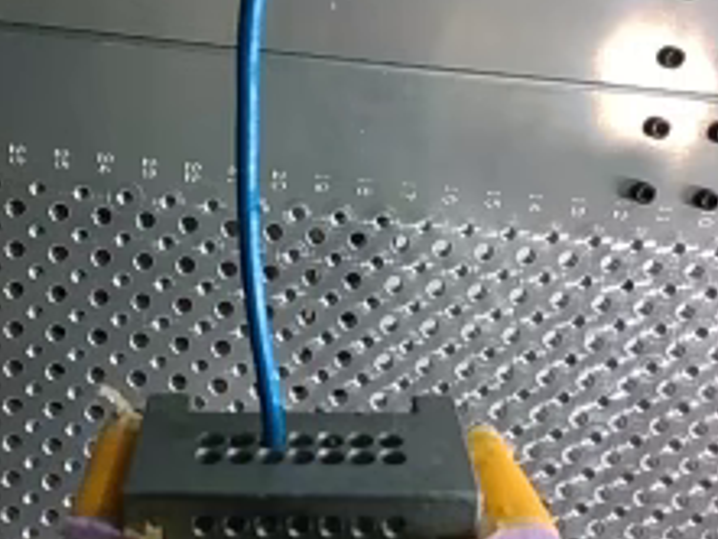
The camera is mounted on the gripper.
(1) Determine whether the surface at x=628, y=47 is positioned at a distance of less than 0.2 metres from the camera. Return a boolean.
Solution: false
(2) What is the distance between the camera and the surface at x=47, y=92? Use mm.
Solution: 431 millimetres
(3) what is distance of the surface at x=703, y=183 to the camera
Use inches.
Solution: 18.3 inches
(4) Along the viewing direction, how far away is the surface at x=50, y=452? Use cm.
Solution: 47.9 centimetres
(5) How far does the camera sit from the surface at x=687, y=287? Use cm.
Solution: 47.9 centimetres
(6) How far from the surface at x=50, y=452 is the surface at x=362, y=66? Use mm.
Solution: 243 millimetres
